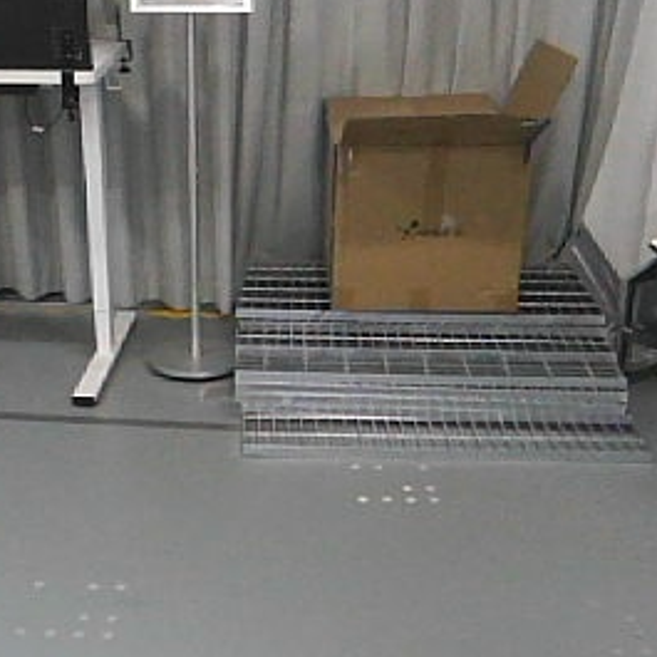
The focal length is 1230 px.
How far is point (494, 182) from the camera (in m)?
3.031
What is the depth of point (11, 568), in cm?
246.0
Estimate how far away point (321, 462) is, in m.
2.916
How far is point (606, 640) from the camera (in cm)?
230.9
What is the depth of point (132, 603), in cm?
234.7
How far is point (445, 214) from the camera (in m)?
3.054
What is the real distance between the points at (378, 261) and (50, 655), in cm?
143.5
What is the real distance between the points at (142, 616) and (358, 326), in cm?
113.1
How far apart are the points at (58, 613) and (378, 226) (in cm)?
139.5
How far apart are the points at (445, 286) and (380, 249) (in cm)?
19.5
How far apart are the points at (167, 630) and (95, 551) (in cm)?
32.1
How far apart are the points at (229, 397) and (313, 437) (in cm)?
33.3
